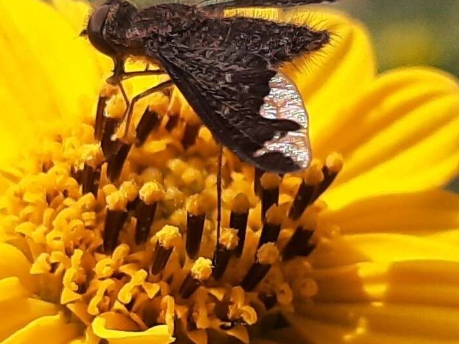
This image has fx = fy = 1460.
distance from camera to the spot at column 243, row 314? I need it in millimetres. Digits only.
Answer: 51
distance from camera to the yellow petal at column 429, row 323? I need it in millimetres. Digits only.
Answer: 52
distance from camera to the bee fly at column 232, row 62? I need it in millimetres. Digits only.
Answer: 50
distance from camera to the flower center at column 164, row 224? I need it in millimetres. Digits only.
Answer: 53
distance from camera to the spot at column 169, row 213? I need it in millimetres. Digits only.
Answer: 53
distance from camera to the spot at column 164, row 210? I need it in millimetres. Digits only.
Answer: 53
